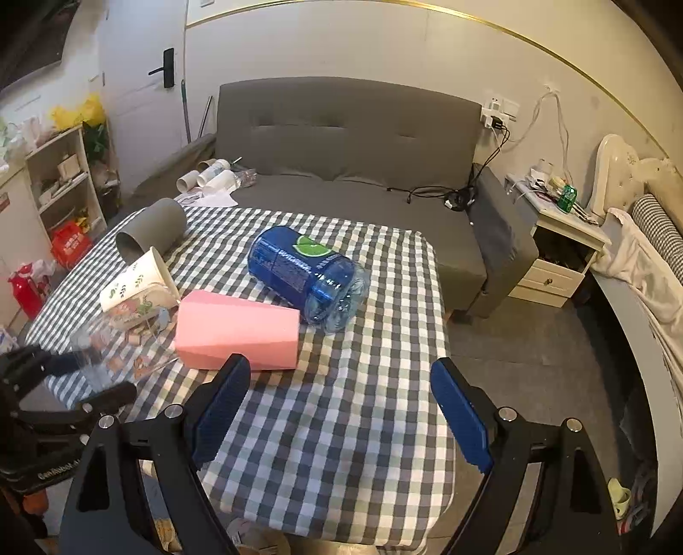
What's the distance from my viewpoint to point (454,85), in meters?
Depth: 0.776 meters.

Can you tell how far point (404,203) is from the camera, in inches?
It's about 35.9 inches away.

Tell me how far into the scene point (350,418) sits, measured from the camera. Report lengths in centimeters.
Maybe 19.0 centimeters.

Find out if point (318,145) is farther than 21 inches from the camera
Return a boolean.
true

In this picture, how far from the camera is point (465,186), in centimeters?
That's 94.7 centimeters.

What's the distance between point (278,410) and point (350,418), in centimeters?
That's roughly 5.8 centimeters.

